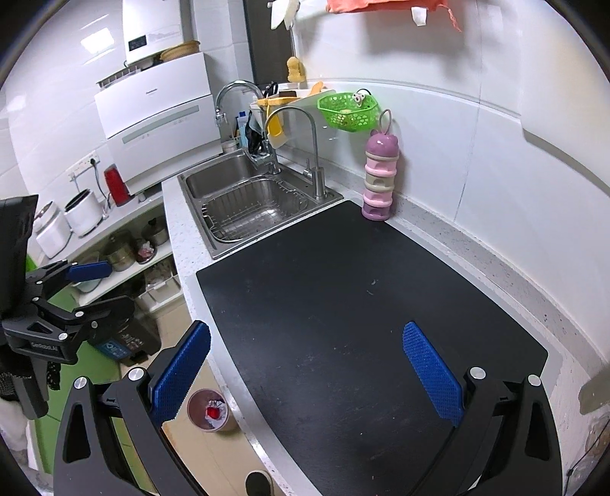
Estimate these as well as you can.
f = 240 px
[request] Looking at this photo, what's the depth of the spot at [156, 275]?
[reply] 134.8 cm
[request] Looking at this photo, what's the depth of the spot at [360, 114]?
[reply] 42.5 cm
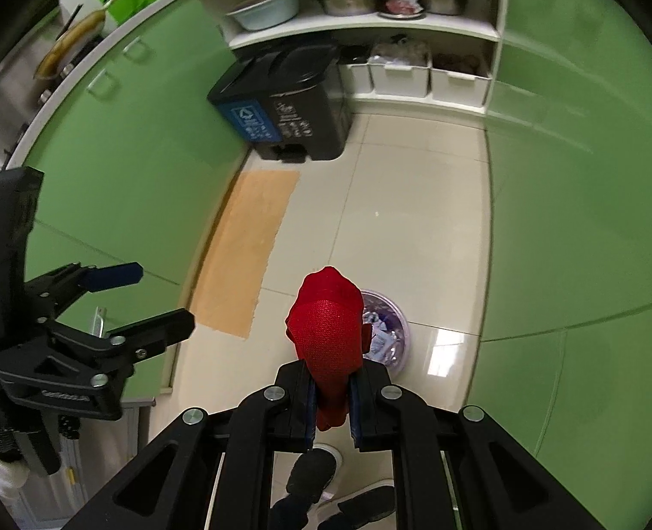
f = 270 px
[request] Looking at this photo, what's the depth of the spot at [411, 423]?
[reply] 5.9 cm
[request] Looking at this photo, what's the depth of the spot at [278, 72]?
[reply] 60.6 cm
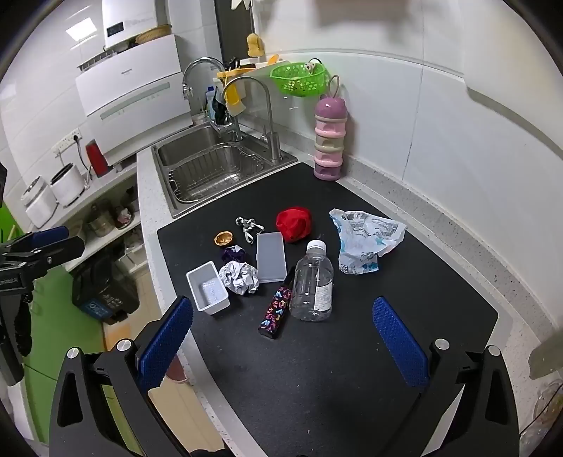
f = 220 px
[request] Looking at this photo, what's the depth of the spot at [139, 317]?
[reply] 116.9 cm
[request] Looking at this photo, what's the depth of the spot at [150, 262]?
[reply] 41.1 cm
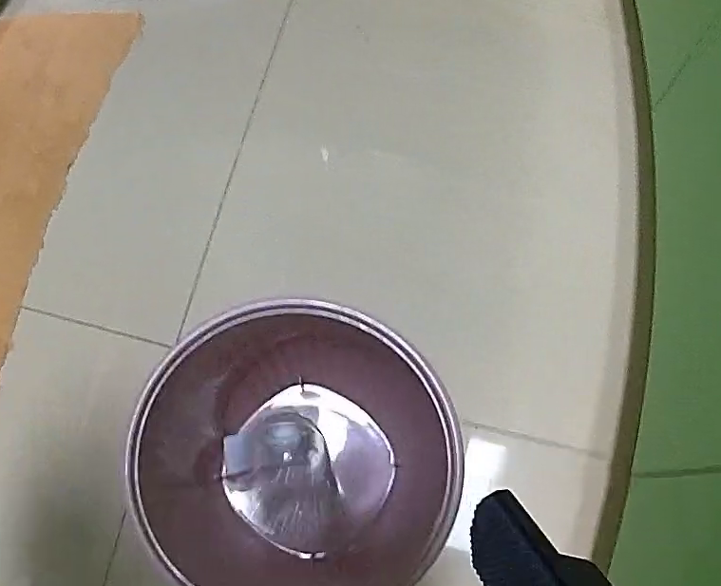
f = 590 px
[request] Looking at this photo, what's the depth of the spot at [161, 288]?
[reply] 58.5 cm
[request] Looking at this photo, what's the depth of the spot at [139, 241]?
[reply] 60.1 cm
